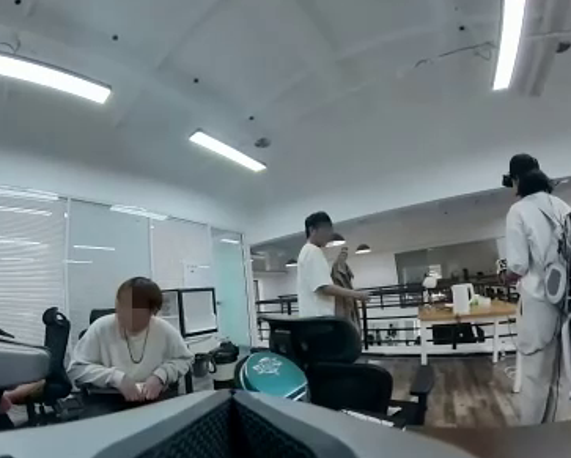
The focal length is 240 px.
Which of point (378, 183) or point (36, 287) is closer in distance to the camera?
point (36, 287)

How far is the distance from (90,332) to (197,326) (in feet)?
3.657

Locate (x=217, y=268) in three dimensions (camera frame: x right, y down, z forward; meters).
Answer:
(-1.097, 0.627, 3.723)

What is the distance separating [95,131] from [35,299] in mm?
2306

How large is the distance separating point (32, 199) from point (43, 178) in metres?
0.306

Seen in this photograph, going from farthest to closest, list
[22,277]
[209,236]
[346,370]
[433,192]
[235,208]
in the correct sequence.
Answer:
[235,208], [209,236], [433,192], [22,277], [346,370]

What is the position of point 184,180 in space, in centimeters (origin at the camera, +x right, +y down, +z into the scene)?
(-160.6, -84.1, 368.2)

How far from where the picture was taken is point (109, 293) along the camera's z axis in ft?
7.141

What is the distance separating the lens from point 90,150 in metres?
2.494

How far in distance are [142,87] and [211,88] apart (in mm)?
842

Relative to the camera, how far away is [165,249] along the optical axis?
3.010 metres

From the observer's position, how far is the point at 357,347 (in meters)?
0.585

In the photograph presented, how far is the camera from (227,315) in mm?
3598

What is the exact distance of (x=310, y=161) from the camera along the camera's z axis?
436.2 cm

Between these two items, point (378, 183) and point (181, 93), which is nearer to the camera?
point (181, 93)

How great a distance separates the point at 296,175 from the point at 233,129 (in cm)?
143.0

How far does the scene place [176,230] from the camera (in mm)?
3256

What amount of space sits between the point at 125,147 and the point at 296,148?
2760 millimetres

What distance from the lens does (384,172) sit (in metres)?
3.669

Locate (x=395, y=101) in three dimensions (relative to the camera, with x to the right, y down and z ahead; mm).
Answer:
(1622, -1870, 3326)

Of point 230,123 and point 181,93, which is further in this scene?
point 230,123

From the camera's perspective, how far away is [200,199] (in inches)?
151.30

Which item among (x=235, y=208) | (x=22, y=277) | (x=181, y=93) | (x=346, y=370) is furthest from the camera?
(x=235, y=208)
